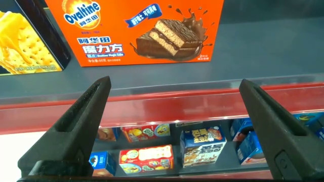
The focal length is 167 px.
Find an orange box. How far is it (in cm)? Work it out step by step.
Position in the image: (147, 30)
Edges: (62, 33), (216, 33)
Apparent size = 216 - 62 = 154 px
Physical size ≈ 16.6 cm
Distance from the camera = focal length * physical size / apparent size = 167 * 16.6 / 154 = 18.0 cm
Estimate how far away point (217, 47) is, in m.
0.221
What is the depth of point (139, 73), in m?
0.200
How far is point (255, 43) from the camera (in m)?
0.224
